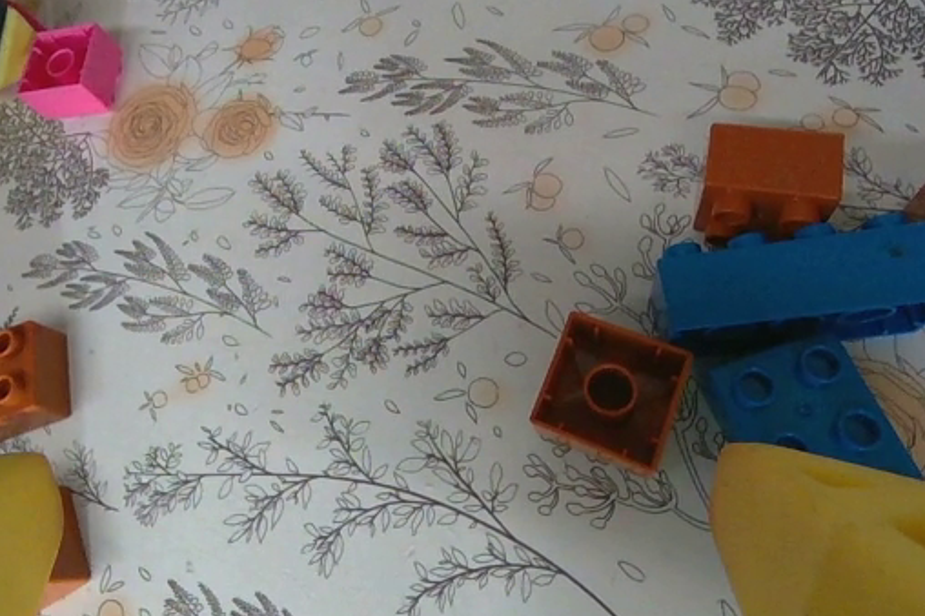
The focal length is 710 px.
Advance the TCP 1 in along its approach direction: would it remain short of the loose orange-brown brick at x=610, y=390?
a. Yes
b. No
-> a
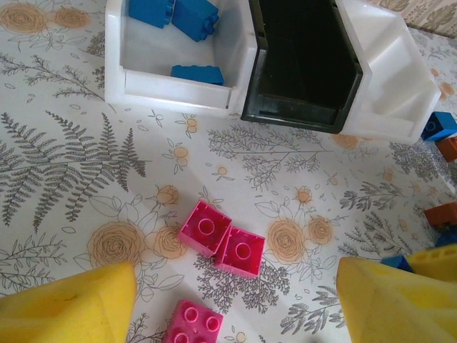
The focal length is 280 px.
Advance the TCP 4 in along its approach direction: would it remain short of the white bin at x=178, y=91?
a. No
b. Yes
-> b
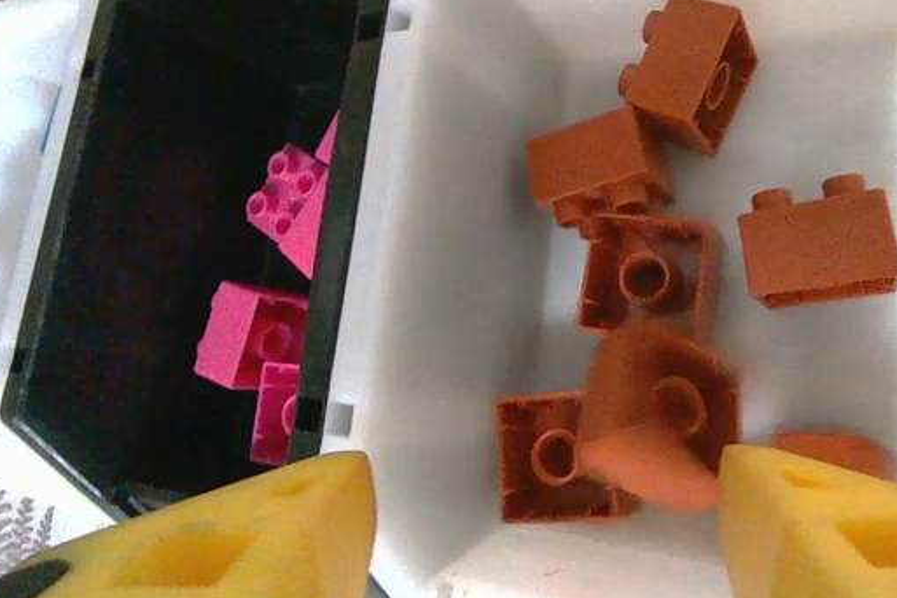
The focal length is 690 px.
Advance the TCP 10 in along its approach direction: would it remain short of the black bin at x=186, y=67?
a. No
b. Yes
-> a
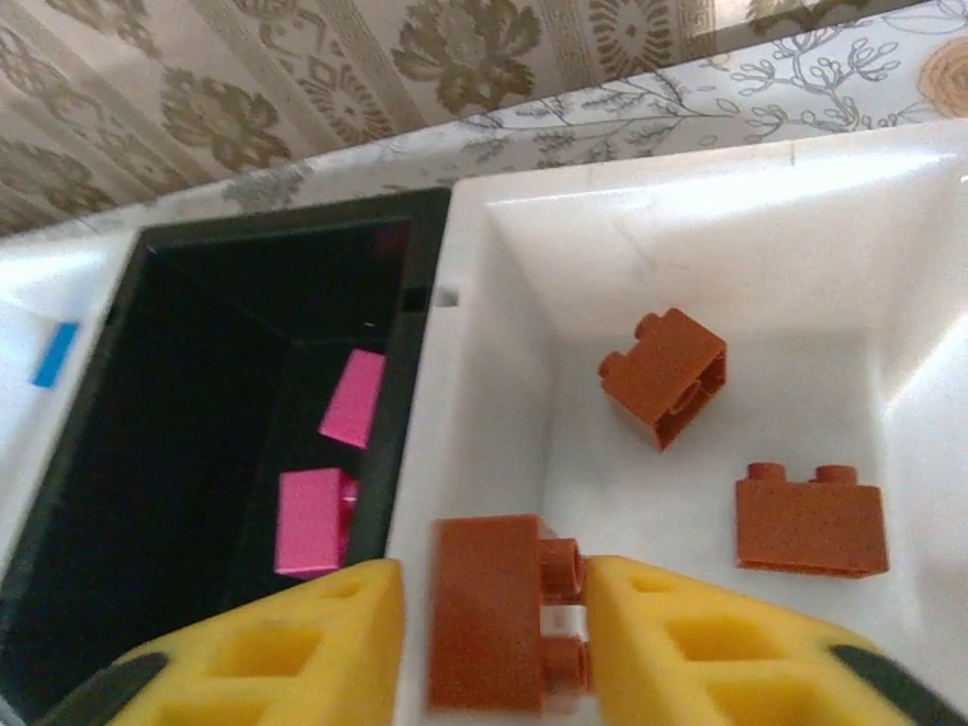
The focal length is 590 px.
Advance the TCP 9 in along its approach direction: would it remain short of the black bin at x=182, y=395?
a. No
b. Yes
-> a
